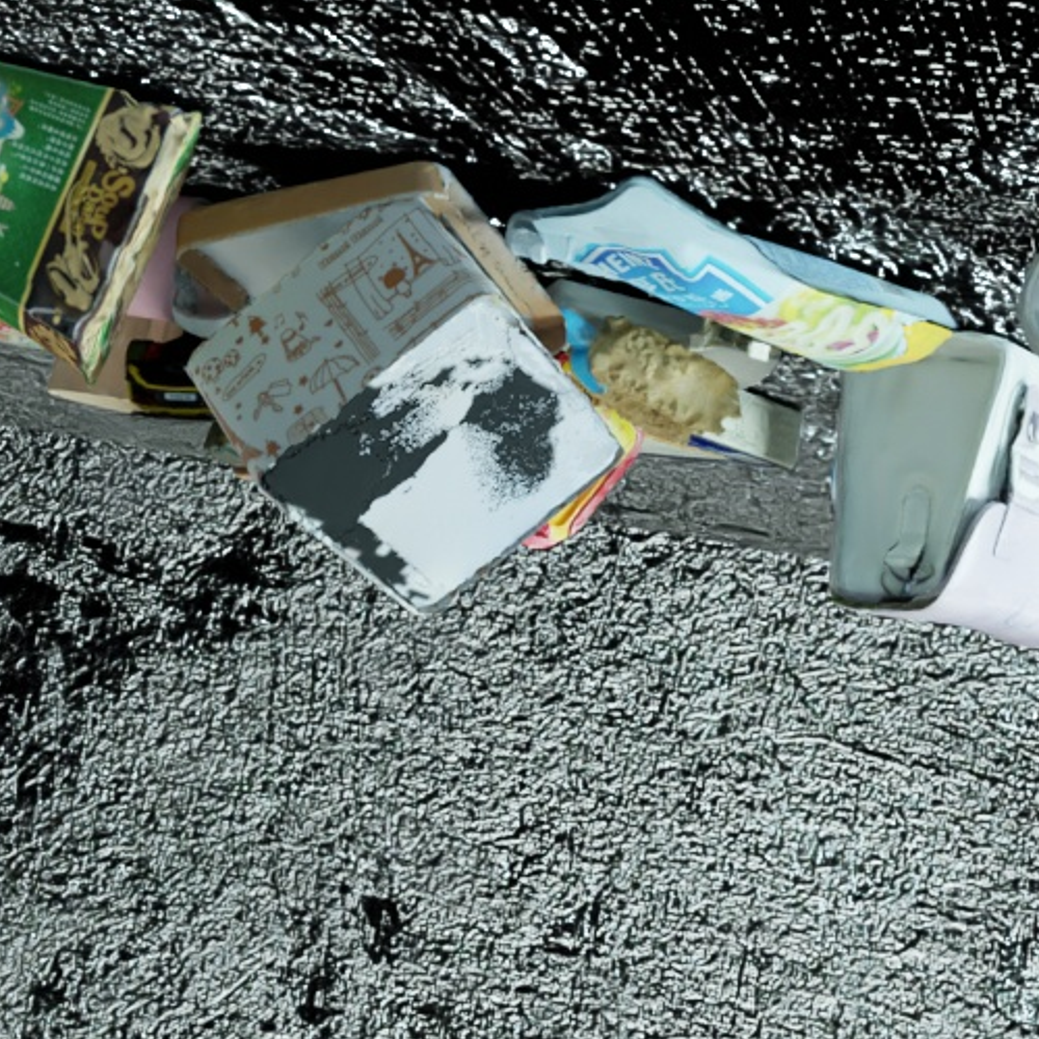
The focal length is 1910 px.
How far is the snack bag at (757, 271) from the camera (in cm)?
83.0
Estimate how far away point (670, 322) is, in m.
1.028
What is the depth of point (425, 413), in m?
0.793
